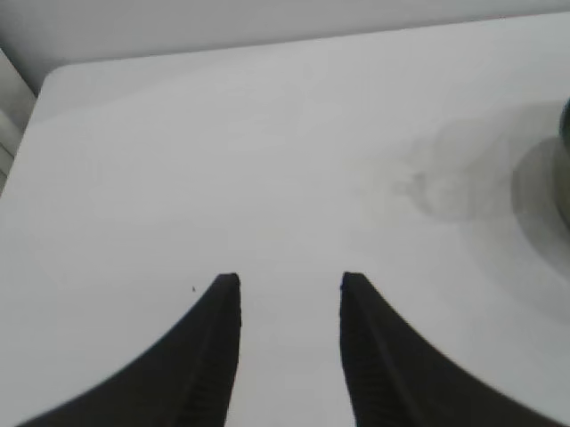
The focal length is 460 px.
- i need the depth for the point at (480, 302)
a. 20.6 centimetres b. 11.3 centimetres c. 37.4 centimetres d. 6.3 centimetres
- c
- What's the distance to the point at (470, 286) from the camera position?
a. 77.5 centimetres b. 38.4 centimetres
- b
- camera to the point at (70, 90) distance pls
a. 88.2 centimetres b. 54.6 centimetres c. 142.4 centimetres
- b
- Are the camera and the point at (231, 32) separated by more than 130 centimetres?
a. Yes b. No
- b
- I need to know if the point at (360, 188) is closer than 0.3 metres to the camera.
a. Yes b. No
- b
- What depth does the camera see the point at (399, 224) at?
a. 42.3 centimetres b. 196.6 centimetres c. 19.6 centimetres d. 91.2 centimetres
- a
